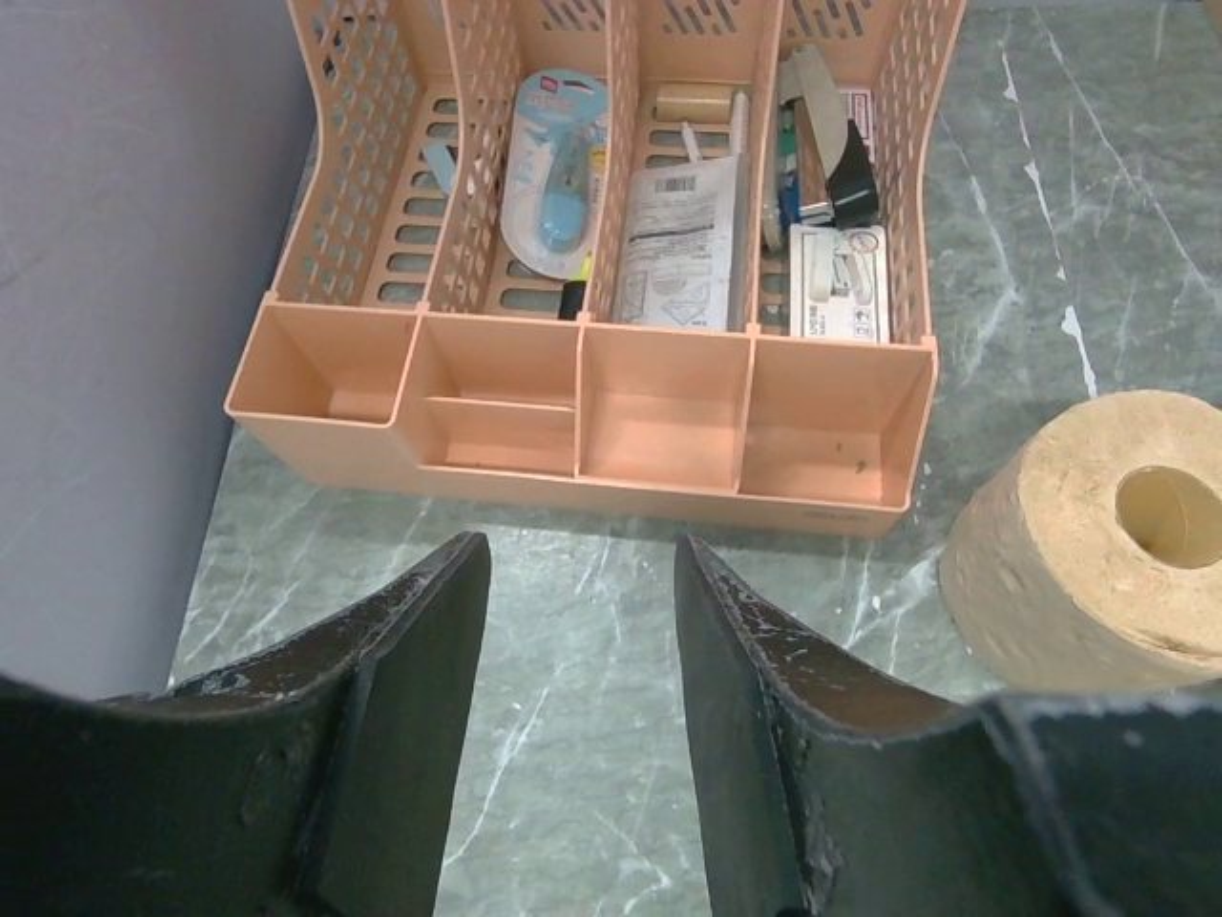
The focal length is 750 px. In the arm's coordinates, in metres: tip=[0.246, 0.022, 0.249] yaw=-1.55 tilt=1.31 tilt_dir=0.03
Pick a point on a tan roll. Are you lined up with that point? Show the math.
Tan roll: at (1083, 558)
Spot straight below the gripper: (637, 710)
Error right in the image ≈ 0.169 m
Error up in the image ≈ 0.041 m
Image right, in the arm's axes = (cos(yaw), sin(yaw)) = (cos(-1.55), sin(-1.55)) = (0.021, -1.000)
Image up, in the arm's axes = (-sin(yaw), cos(yaw)) = (1.000, 0.021)
Move = error right × image right + error up × image up = 0.169 × (0.021, -1.000) + 0.041 × (1.000, 0.021) = (0.045, -0.168) m
New position = tip + move = (0.246, 0.022) + (0.045, -0.168) = (0.291, -0.146) m
Distance to move = √(0.045² + (-0.168)²) = 0.174 m
Lined up (within 0.02 m)? 0.174 ≥ 0.02, so no
